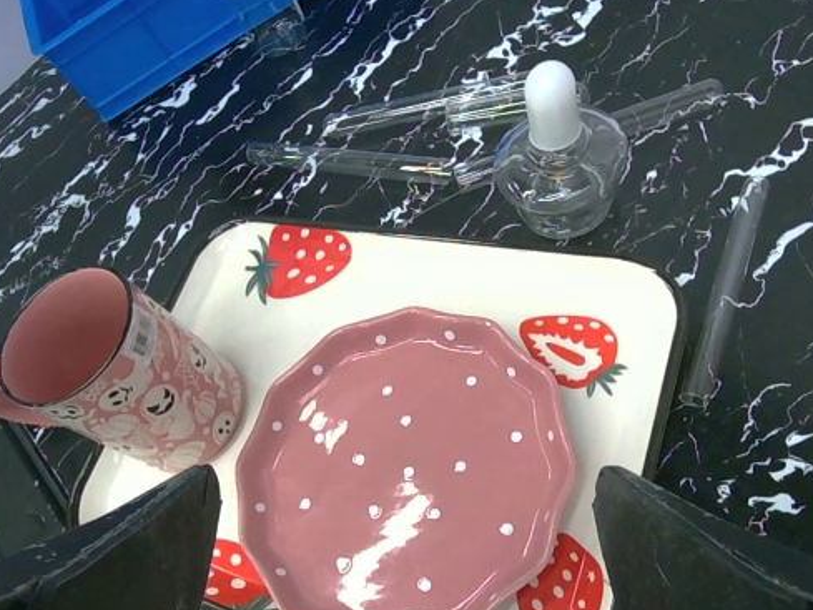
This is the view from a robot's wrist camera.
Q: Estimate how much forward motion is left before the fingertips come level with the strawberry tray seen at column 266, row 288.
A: 28.3 cm.
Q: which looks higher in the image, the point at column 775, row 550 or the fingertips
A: The fingertips.
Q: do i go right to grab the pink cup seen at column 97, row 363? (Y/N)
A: N.
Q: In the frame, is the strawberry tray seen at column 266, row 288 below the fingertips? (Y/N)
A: N.
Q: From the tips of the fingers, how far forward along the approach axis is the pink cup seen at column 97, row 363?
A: 14.3 cm.
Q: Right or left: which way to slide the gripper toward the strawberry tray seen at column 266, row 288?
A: Left.
